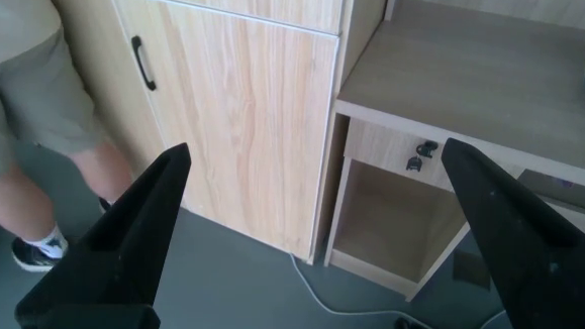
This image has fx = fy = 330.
Locate a pale wood cabinet door and estimate the distance from the camera (millimeters).
Answer:
(233, 130), 719 millimeters
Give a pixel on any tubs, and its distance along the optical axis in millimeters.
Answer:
I don't see any tubs in this image.
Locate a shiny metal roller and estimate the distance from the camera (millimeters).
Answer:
There isn't a shiny metal roller in this view.
